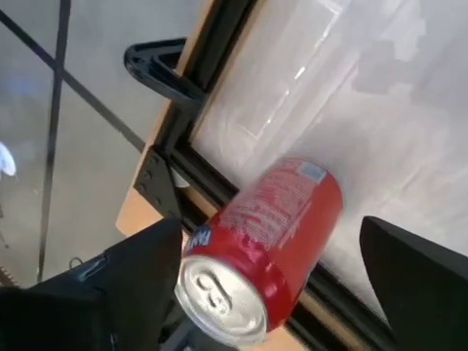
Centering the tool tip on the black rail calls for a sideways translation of 0.030m to the left.
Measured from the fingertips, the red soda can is 0.047m away.
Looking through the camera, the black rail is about 0.274m away.
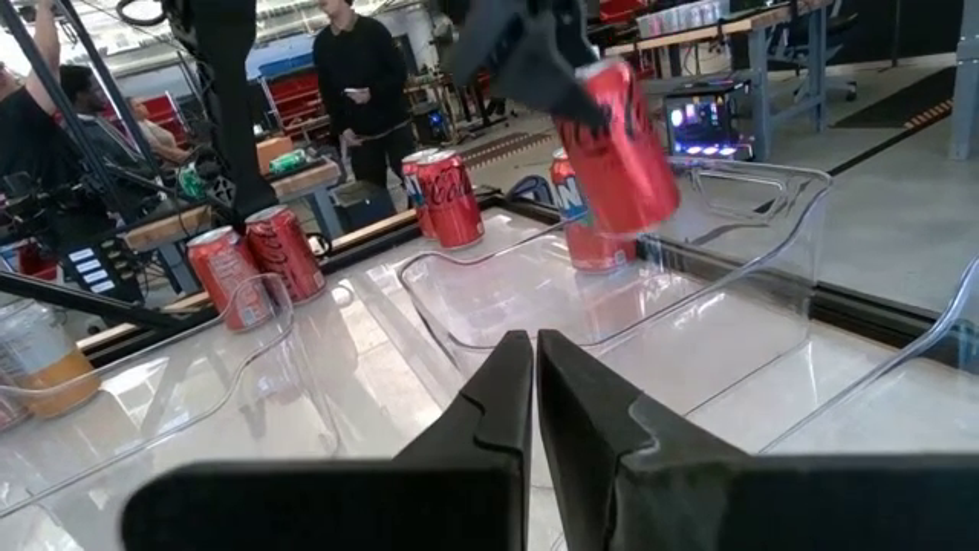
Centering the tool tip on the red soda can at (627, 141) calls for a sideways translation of 0.087m to the right.
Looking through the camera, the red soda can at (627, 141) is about 0.346m away.
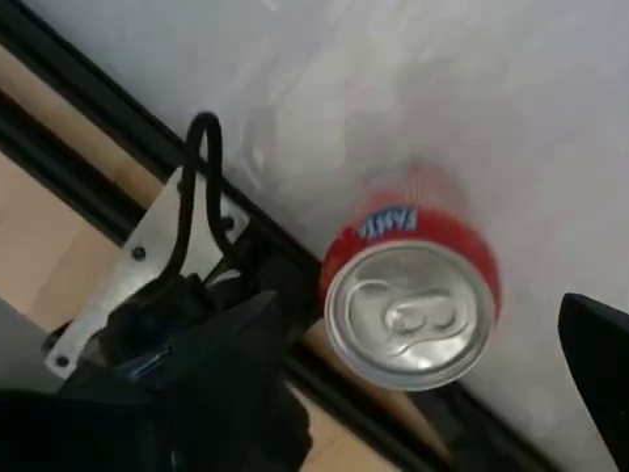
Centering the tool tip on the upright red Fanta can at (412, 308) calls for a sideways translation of 0.004m to the right.
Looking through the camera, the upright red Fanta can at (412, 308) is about 0.143m away.
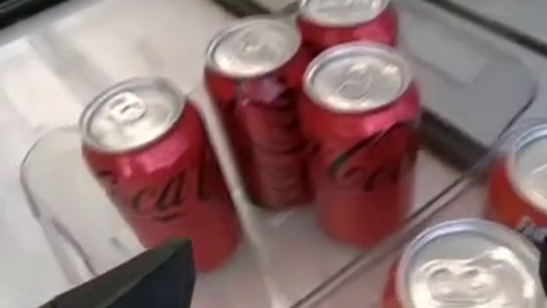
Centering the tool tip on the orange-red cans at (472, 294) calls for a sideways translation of 0.044m to the right.
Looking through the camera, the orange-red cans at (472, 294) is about 0.181m away.
